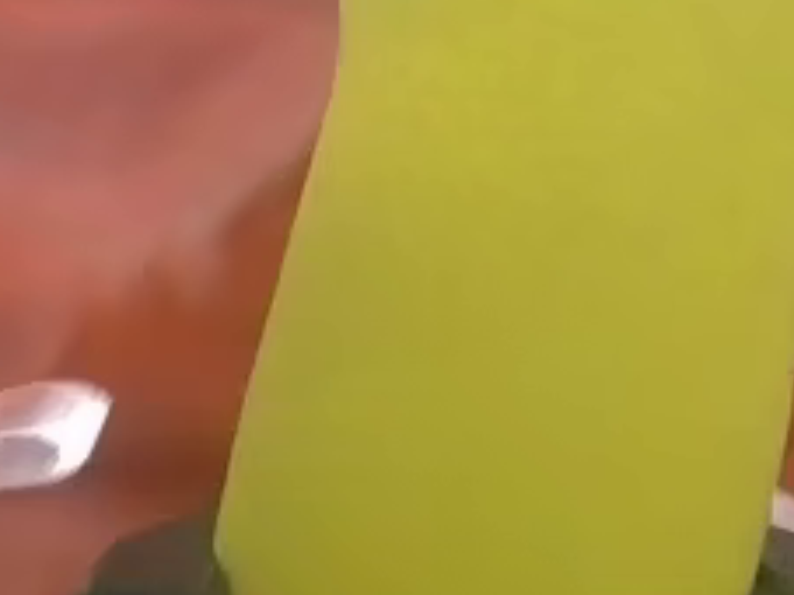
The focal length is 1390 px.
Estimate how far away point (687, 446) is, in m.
0.09
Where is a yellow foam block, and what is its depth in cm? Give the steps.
Position in the image: (554, 386)
Edge pixels: (262, 352), (786, 439)
Apparent span = sqrt((786 - 262)^2 + (439 - 352)^2) = 531 px
Actual span: about 3.5 cm
Distance = focal length * actual span / apparent span = 1390 * 3.5 / 531 = 9.2 cm
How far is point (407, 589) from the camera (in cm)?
8.5
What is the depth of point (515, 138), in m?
0.09
